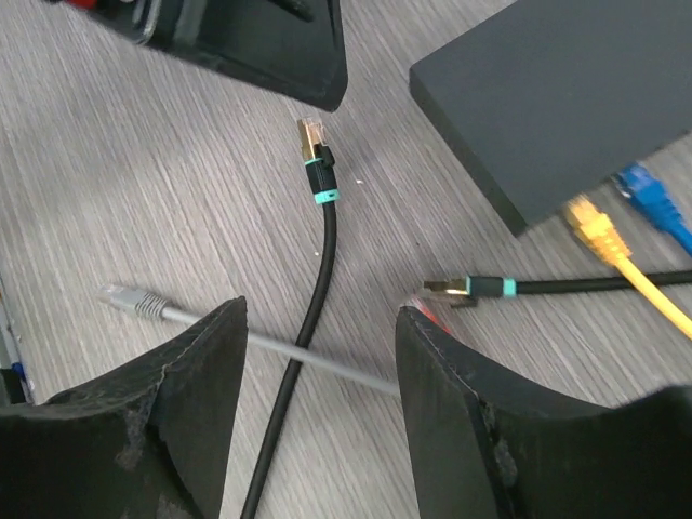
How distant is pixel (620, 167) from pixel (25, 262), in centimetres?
33 centimetres.
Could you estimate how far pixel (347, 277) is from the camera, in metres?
0.24 metres.
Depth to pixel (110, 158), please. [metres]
0.28 metres.
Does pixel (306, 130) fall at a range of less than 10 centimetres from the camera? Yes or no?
No.
